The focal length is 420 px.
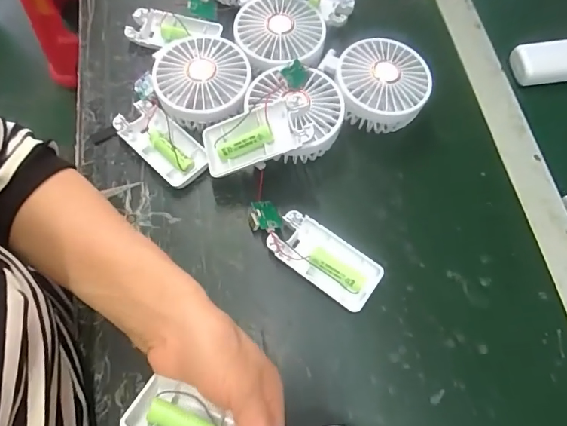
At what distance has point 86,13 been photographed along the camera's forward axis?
0.45m

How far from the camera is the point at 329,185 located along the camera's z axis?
15.00 inches

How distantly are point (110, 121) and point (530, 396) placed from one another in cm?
43.1

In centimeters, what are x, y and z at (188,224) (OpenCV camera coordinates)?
(-8.3, 1.0, 36.6)

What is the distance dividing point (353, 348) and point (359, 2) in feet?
1.24

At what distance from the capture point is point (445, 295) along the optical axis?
1.147ft

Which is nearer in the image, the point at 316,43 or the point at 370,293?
the point at 370,293

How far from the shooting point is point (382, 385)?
1.063ft

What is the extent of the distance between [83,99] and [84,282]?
0.22 meters

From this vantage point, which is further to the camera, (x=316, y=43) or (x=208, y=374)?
(x=316, y=43)

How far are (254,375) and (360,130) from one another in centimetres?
25.1

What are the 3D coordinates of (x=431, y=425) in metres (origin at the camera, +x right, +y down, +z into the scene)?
(0.111, 0.160, 0.315)

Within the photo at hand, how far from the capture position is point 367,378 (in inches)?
12.82

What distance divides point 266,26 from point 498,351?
1.150 ft

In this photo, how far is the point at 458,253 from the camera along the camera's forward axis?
0.36 meters

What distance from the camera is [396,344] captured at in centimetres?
33.3

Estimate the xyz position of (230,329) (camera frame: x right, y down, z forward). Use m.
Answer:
(-0.033, 0.073, 0.261)

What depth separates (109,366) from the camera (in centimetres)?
31.7

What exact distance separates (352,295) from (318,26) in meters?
0.26

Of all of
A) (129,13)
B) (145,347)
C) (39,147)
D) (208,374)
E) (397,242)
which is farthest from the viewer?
(129,13)

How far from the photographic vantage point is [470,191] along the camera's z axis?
1.276 feet

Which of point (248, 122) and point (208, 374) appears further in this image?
point (248, 122)

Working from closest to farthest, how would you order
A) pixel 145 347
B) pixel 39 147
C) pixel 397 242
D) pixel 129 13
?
1. pixel 145 347
2. pixel 39 147
3. pixel 397 242
4. pixel 129 13
